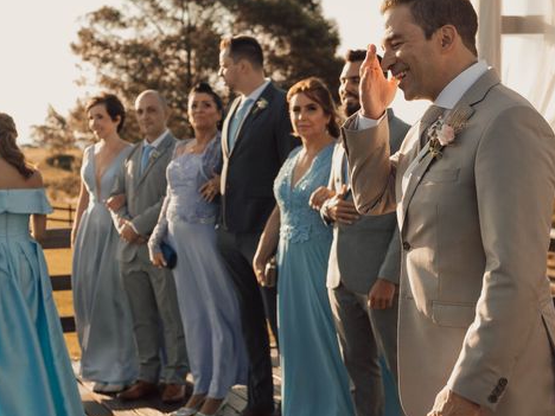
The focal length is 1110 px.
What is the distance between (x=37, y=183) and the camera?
479 centimetres

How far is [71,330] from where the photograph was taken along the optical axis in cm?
745

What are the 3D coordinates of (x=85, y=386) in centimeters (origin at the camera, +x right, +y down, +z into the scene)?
(-114, 106, 656)

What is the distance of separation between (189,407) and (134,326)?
803 mm

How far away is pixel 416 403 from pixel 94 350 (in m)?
4.56

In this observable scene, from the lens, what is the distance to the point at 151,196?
6122 mm

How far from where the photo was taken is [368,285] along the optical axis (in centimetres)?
402

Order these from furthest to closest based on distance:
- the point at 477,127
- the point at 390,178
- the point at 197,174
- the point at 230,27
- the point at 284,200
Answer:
the point at 230,27 > the point at 197,174 > the point at 284,200 > the point at 390,178 > the point at 477,127

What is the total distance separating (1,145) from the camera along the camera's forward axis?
183 inches

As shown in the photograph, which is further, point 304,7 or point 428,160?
point 304,7

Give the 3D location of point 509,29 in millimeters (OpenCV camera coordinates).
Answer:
(865, -669, 4154)

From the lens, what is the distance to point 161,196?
20.2ft

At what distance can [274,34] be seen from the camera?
25540mm

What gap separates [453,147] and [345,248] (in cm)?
202

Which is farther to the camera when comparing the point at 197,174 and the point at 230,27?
the point at 230,27

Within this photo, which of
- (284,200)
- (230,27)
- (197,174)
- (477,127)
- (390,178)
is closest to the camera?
(477,127)

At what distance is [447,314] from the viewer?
6.88 feet

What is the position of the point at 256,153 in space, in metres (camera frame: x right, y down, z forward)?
(-0.09, -0.25, 4.99)

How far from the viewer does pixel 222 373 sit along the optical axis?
5.53 m

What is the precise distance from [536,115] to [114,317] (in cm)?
481

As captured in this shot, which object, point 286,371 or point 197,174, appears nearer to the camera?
point 286,371

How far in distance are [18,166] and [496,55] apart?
203 centimetres

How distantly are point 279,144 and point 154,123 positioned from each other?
144 cm
